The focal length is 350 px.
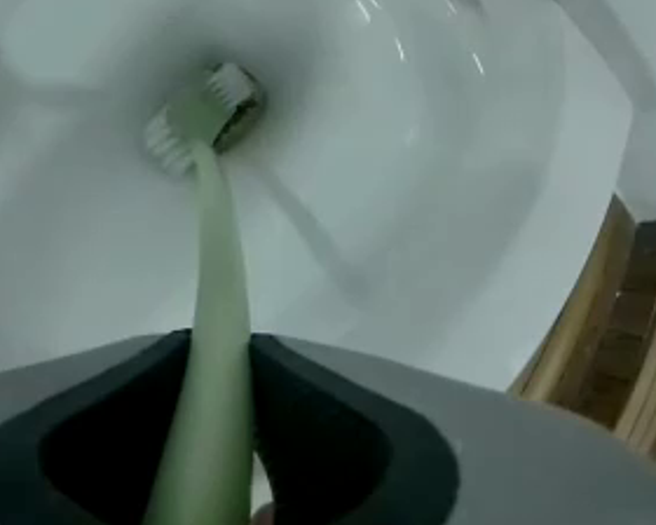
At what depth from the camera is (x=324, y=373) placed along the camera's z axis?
8.9cm

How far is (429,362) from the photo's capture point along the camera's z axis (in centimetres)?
14.6

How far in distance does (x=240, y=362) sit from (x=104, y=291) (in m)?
0.150

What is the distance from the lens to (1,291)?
0.522 ft

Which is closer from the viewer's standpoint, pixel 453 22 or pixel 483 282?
pixel 483 282

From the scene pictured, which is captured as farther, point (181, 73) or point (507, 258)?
point (181, 73)

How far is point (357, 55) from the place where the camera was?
0.830ft

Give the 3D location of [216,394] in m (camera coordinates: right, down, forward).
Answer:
(-0.030, 0.040, 0.101)

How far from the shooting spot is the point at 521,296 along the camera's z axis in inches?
6.03

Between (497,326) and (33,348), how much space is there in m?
0.241

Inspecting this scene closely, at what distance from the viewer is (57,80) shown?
171mm

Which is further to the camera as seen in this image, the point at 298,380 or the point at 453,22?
the point at 453,22

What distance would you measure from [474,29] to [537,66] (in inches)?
2.60

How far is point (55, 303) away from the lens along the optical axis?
183mm

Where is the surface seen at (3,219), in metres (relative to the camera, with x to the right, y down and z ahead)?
(-0.197, -0.015, 0.159)

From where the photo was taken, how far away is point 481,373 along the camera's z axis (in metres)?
0.149

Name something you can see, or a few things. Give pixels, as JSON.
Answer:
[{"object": "pale green toilet brush", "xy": [209, 277]}]
